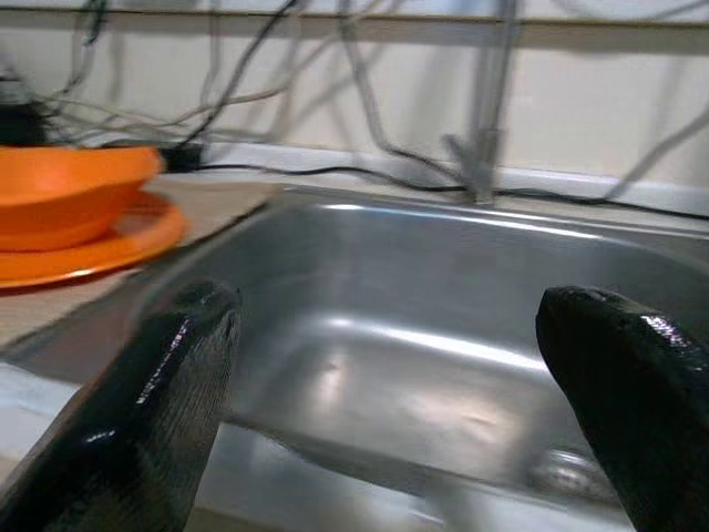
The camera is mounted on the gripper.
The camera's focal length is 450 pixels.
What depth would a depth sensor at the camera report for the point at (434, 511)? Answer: Approx. 15.8 cm.
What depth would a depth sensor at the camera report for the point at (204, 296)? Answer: Approx. 8.6 cm.
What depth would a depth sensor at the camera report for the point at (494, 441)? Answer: Approx. 43.9 cm.
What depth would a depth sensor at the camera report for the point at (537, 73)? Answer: Approx. 50.6 cm.
